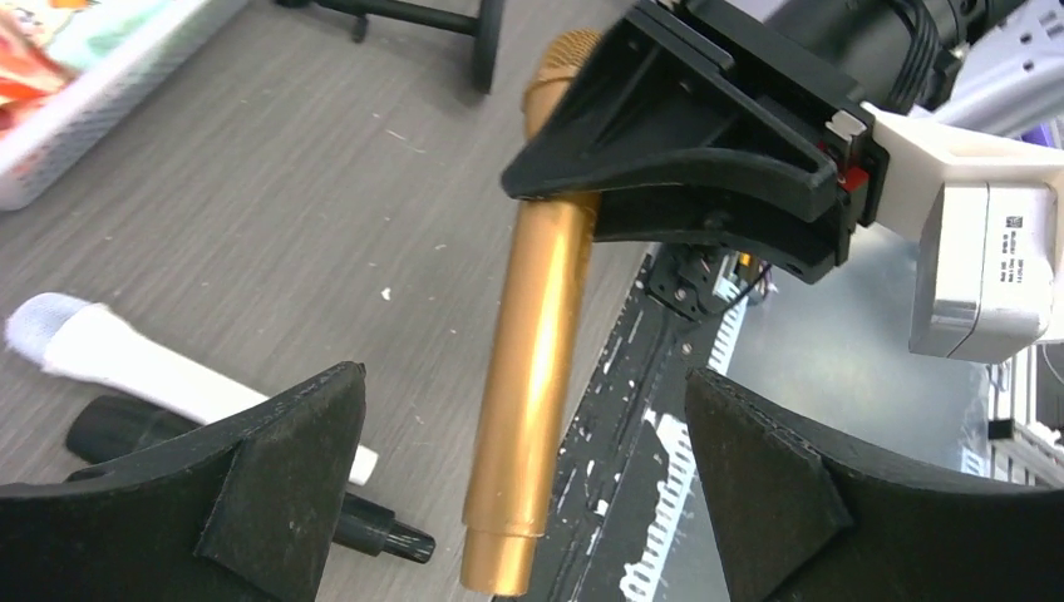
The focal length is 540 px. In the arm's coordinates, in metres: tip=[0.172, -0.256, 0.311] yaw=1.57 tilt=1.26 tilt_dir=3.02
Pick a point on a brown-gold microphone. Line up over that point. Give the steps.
Brown-gold microphone: pixel (522, 408)
Going straight down, the gripper lands at: (389, 461)
Gap right in the image ≈ 0.017 m
Gap up in the image ≈ -0.001 m
Image right, in the arm's axes = (cos(yaw), sin(yaw)) = (cos(1.57), sin(1.57)) = (0.001, 1.000)
Image up, in the arm's axes = (-sin(yaw), cos(yaw)) = (-1.000, 0.001)
Move = gap right × image right + gap up × image up = 0.017 × (0.001, 1.000) + (-0.001) × (-1.000, 0.001) = (0.001, 0.017) m
New position = tip + move = (0.172, -0.256) + (0.001, 0.017) = (0.173, -0.239) m
Distance to move = √(0.001² + 0.017²) = 0.017 m
Lined up before moving (within 0.02 m)? 0.017 < 0.02, so yes
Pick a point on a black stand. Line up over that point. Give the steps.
Black stand: pixel (478, 25)
Going straight down, the gripper lands at: (389, 461)
Gap right in the image ≈ 0.030 m
Gap up in the image ≈ 0.354 m
Image right, in the arm's axes = (cos(yaw), sin(yaw)) = (cos(1.57), sin(1.57)) = (0.001, 1.000)
Image up, in the arm's axes = (-sin(yaw), cos(yaw)) = (-1.000, 0.001)
Move = gap right × image right + gap up × image up = 0.030 × (0.001, 1.000) + 0.354 × (-1.000, 0.001) = (-0.354, 0.030) m
New position = tip + move = (0.172, -0.256) + (-0.354, 0.030) = (-0.182, -0.226) m
Distance to move = √((-0.354)² + 0.030²) = 0.355 m
Lined up before moving (within 0.02 m)? 0.355 ≥ 0.02, so no
